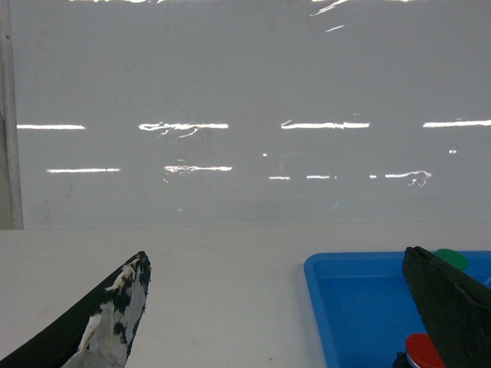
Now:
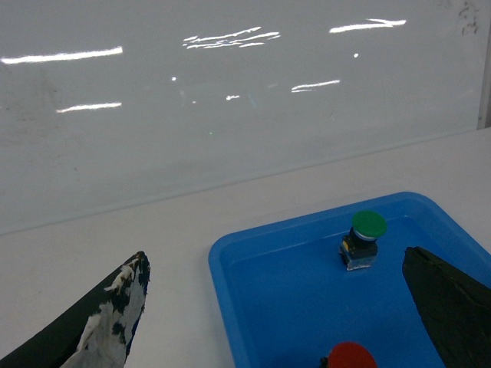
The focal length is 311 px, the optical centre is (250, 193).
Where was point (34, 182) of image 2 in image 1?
[184, 192]
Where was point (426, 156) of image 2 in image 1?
out of view
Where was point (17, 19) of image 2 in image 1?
[206, 85]
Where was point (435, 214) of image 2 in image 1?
out of view
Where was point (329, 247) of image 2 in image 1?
hidden
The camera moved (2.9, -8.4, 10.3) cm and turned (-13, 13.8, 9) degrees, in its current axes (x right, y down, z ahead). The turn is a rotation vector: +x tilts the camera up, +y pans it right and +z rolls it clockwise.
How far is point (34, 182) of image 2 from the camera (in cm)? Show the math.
Same point in image 1: (184, 192)
Lens distortion: small
With the camera's turn undone = (184, 192) rotated by (13, -13.8, -9) degrees = (92, 135)
Disparity in x = 92 - 34 = 58 px
Pixels from centre = 92 - 250 = -158 px
Depth = (focal length × move right - pixels from centre × move ahead) / disparity = (311 × 2.9 - (-158) × 10.3) / 58 = (901.9 - (-1627.4)) / 58 = 2529.3 / 58 = 43.6 cm
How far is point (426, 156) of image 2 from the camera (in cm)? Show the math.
Same point in image 1: out of view, so can't triangulate
Depth by eye ≈ 57.5 cm
